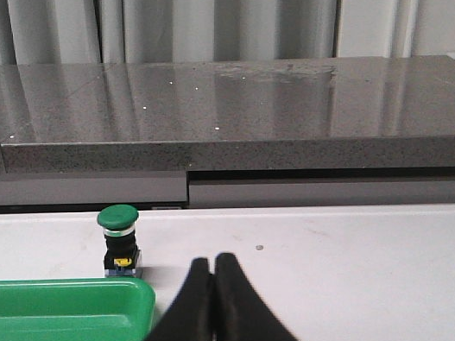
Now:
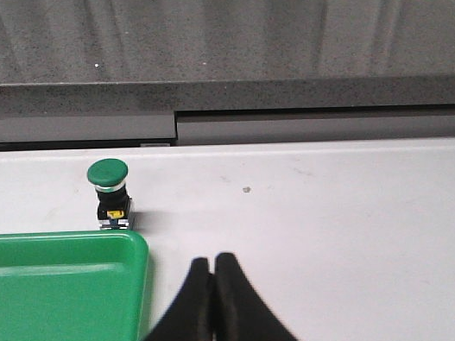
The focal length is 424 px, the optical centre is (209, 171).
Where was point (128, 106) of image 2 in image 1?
[141, 166]
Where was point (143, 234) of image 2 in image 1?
[150, 285]
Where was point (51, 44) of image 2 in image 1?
[72, 115]
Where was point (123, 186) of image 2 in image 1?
[132, 232]
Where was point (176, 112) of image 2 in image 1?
[189, 173]
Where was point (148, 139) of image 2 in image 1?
[160, 202]
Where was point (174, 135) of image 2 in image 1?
[186, 199]
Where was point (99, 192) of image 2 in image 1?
[108, 236]
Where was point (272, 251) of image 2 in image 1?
[288, 306]
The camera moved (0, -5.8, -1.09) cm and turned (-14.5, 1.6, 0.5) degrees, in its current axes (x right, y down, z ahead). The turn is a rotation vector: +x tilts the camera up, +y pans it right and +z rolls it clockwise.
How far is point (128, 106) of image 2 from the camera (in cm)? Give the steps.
Same point in image 1: (141, 166)
Lens distortion: small
Corrected for the turn = (141, 166) rotated by (14.5, -1.6, -0.5) degrees = (126, 56)
Parallax in y = 56 - 106 = -50 px
Pixels from centre = 56 - 171 = -115 px
Depth = (focal length * move down - pixels from centre * move ahead) / parallax = (424 * (-5.8) - (-115) * (-1.09)) / (-50) = (-2459.2 - 125.35) / (-50) = -2584.55 / (-50) = 51.7 cm
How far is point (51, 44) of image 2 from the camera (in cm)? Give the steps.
Same point in image 1: (72, 115)
Lens distortion: small
Corrected for the turn = (72, 115) rotated by (14.5, -1.6, -0.5) degrees = (48, 0)
Parallax in y = 0 - 44 = -44 px
Pixels from centre = 0 - 171 = -171 px
Depth = (focal length * move down - pixels from centre * move ahead) / parallax = (424 * (-5.8) - (-171) * (-1.09)) / (-44) = (-2459.2 - 186.39) / (-44) = -2645.59 / (-44) = 60.1 cm
